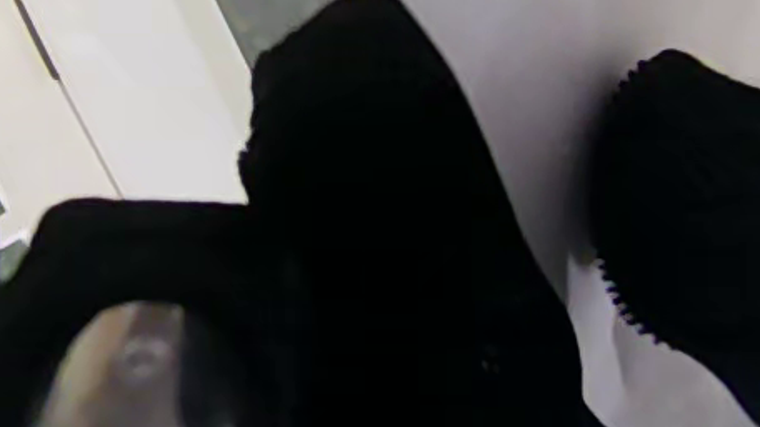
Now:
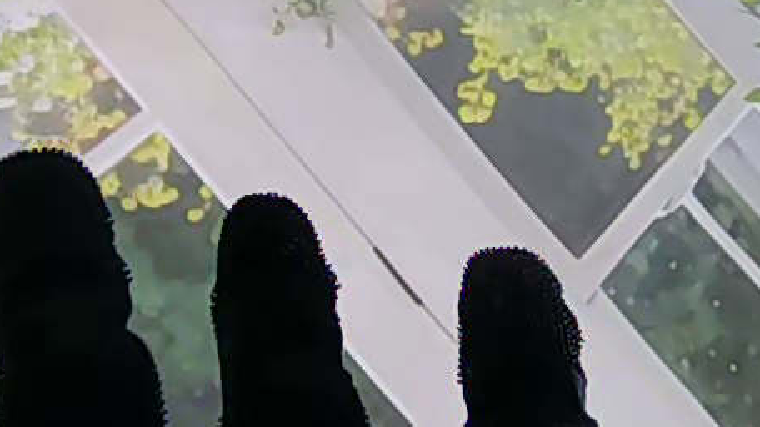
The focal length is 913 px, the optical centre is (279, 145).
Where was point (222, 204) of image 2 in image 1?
out of view
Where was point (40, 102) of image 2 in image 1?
out of view
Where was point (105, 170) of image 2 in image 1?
out of view
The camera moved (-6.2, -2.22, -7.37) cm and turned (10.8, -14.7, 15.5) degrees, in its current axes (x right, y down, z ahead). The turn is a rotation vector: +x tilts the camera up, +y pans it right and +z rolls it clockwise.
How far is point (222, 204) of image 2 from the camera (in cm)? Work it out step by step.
In image 1: out of view, so can't triangulate
Estimated depth ≈ 46.3 cm
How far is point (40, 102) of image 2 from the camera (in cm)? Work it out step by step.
In image 1: out of view, so can't triangulate
Estimated depth ≈ 44.9 cm
